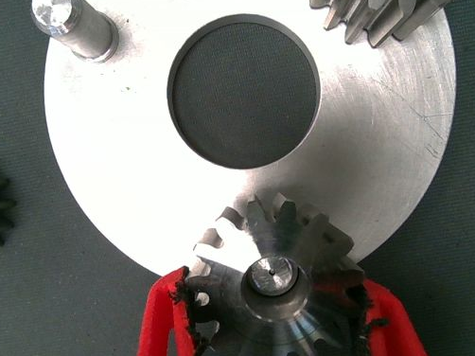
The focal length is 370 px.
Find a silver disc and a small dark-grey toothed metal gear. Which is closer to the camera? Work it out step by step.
Silver disc: pixel (364, 163), depth ≈ 12.3 cm
Small dark-grey toothed metal gear: pixel (274, 273), depth ≈ 8.9 cm
Depths: 8.9 < 12.3
Closer to the camera: small dark-grey toothed metal gear
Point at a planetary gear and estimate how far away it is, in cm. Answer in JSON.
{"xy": [385, 0], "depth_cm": 9.5}
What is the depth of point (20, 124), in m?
0.134
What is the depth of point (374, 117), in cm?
12.1
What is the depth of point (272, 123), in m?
0.129
